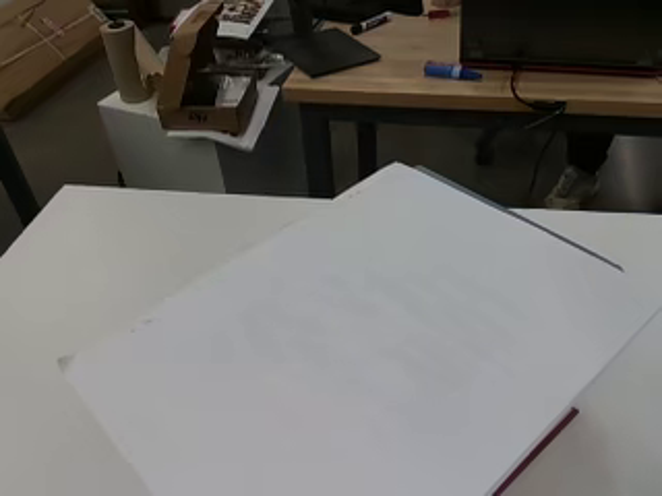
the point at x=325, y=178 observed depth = 1.4 metres
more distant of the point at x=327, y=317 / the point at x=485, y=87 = the point at x=485, y=87
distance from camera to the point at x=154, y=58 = 1.6 metres
